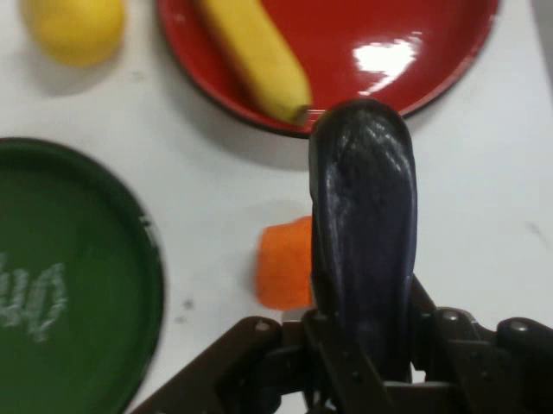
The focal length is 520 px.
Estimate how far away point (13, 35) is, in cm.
40.5
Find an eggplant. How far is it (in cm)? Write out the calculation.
Location: (361, 161)
Opposite edges: (313, 239), (416, 239)
Span in pixels = 416 - 313 = 103 px
Actual span: about 3.1 cm
Distance from the camera = focal length * actual span / span in pixels = 520 * 3.1 / 103 = 15.7 cm
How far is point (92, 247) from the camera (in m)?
0.365
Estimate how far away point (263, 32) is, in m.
0.353
